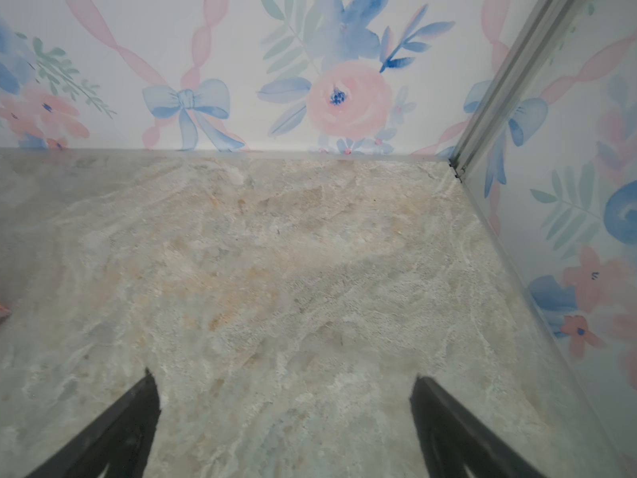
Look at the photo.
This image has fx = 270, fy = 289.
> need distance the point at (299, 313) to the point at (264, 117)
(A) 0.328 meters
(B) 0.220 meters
(A)
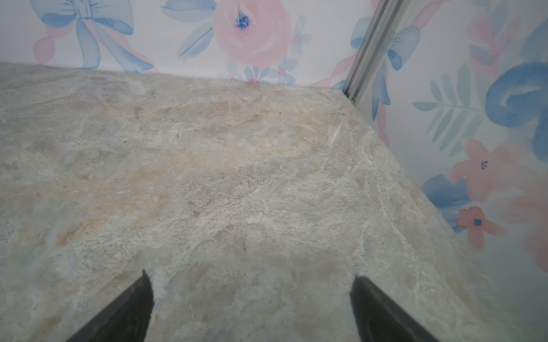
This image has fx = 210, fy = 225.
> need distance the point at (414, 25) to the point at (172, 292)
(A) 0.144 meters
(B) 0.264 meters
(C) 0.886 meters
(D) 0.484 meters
(D)
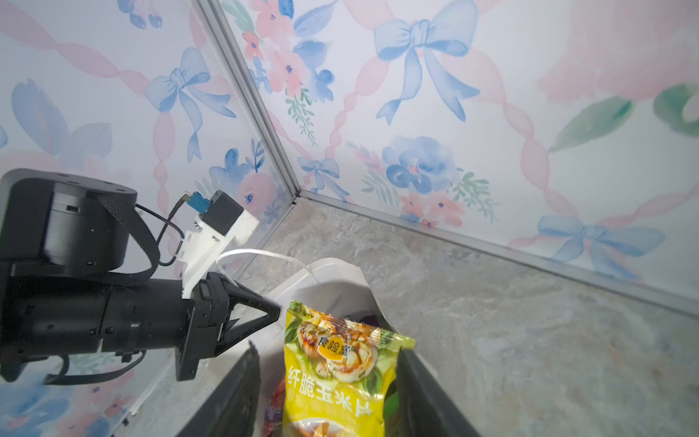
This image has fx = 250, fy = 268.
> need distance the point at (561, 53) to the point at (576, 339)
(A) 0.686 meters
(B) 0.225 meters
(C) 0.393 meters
(C)
